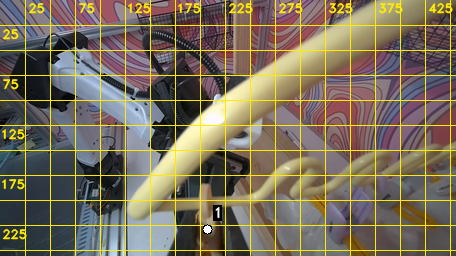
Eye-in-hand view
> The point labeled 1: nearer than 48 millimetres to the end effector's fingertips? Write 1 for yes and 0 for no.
1
